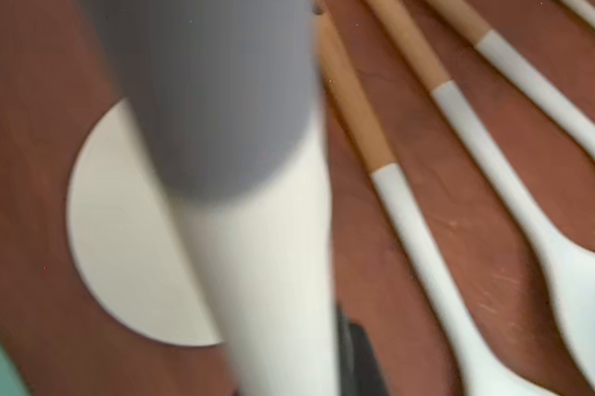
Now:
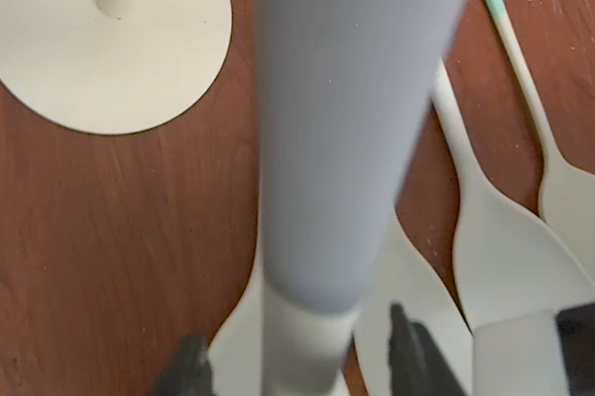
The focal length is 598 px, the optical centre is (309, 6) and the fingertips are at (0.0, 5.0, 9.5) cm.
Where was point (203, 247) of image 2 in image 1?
[405, 376]
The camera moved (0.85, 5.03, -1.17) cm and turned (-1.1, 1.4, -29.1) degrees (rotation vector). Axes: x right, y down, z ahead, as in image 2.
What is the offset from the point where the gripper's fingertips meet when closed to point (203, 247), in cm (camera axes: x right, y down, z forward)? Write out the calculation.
In image 1: (405, 376)
Lens distortion: small
Corrected for the turn = (405, 376) rotated by (1.1, -1.4, 29.1) degrees = (203, 357)
Shift in y = 357 - 247 = 110 px
Pixels from centre = 357 - 6 = 351 px
Depth = (focal length * move down - pixels from centre * move ahead) / shift = (598 * 5.03 - 351 * (-1.17)) / 110 = (3007.94 - (-410.67)) / 110 = 3418.61 / 110 = 31.1 cm
Right of the camera: about -5.5 cm
Down from the camera: about 11.7 cm
From the fingertips = (right, down, depth) - fingertips = (-5.5, 11.7, 31.1) - (0.0, 5.0, 9.5) = (-5.5, 6.7, 21.6) cm
Between the fingers? no
